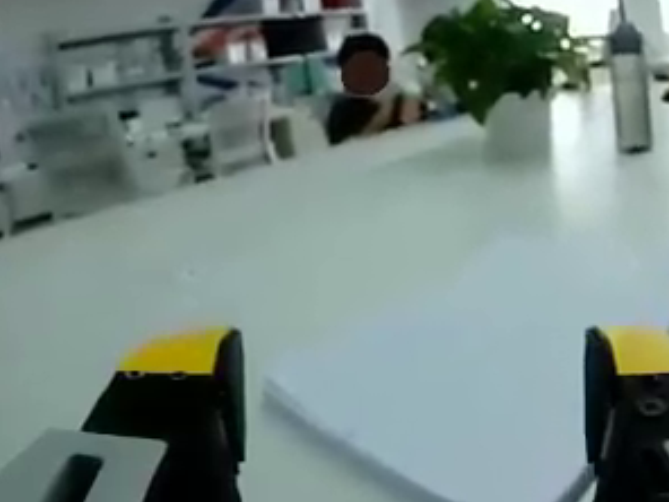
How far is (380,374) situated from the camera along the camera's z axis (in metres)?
0.35

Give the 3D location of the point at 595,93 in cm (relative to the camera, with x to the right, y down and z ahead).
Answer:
(101.4, -57.8, 158.7)

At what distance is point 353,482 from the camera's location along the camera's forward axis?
0.25m

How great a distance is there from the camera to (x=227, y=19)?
502.4cm

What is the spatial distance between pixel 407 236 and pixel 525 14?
1.678ft

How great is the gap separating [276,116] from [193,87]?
2.31 meters

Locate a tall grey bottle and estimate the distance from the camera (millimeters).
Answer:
[633, 82], 688 millimeters

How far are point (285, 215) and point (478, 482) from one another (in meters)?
0.63

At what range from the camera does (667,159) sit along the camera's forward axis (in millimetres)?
657

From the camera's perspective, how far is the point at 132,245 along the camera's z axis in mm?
780

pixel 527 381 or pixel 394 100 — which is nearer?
pixel 527 381

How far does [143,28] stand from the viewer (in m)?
4.48

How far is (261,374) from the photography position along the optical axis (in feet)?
1.24

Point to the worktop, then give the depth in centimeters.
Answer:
[116,281], 62.7 centimeters

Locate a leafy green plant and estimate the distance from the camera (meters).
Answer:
(505, 50), 0.776 meters

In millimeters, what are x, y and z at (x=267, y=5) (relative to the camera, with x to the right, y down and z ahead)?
(-921, -3004, 5408)

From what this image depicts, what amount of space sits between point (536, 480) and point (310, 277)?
1.199 feet

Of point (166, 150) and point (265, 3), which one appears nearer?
point (166, 150)

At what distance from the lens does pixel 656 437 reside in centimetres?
6.5
